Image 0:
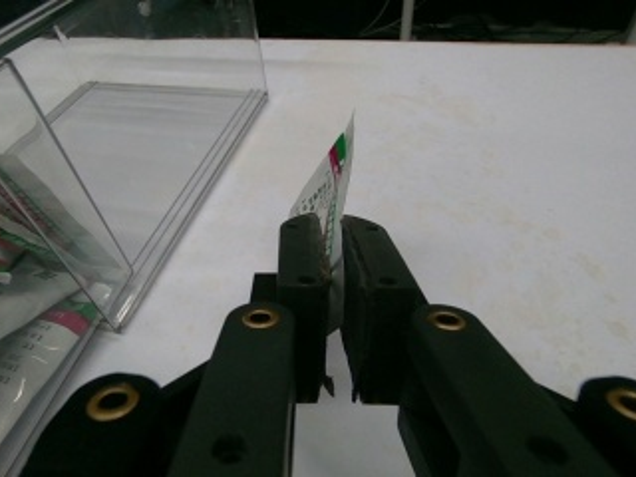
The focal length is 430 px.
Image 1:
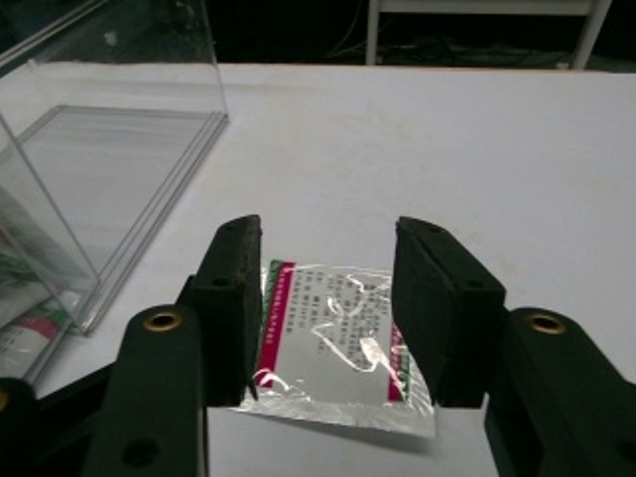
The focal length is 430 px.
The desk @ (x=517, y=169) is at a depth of 26.1 cm.
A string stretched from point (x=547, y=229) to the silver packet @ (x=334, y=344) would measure 12.8 cm.
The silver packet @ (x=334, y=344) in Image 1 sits 18.3 cm from the camera.
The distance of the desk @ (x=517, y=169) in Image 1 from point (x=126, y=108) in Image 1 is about 21.8 cm.
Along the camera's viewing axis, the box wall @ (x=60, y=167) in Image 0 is 13.4 cm out.
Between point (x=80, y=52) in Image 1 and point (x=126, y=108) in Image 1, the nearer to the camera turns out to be point (x=80, y=52) in Image 1.
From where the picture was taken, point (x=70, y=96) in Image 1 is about 16.3 cm away.
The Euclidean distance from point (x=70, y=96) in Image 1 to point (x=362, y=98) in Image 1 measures 21.5 cm.
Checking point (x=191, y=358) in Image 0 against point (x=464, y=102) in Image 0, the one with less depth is point (x=191, y=358) in Image 0.
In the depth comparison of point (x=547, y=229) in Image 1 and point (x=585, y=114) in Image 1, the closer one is point (x=547, y=229) in Image 1.
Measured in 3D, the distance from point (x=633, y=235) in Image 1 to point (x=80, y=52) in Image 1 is 26.6 cm.
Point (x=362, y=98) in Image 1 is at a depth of 32.7 cm.
